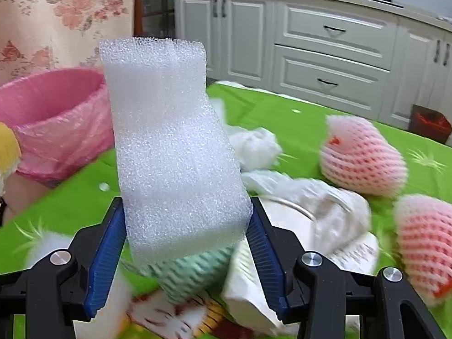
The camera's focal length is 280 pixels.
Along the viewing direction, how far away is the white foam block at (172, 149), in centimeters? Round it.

The camera is 12 cm from the white foam block at (172, 149).

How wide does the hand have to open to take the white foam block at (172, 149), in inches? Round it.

The white foam block at (172, 149): about 2 in.

